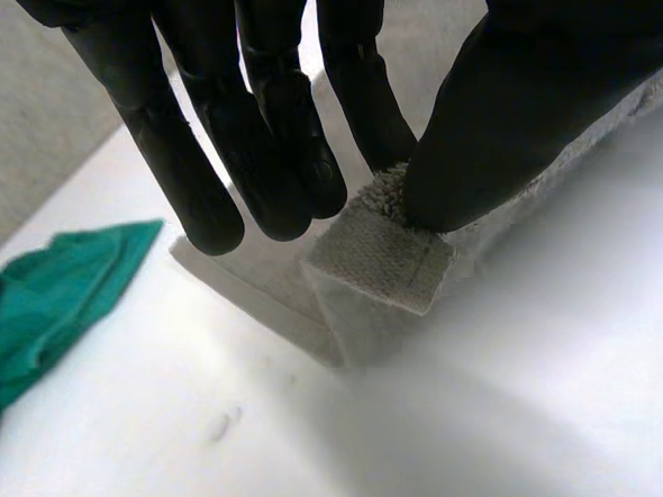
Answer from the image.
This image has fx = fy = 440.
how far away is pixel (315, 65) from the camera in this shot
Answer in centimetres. 47.9
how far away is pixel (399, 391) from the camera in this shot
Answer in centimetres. 22.8
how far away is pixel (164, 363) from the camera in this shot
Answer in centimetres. 32.2
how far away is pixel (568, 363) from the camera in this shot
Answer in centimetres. 20.1
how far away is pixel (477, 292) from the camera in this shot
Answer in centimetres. 24.2
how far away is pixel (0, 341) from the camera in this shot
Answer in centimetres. 35.9
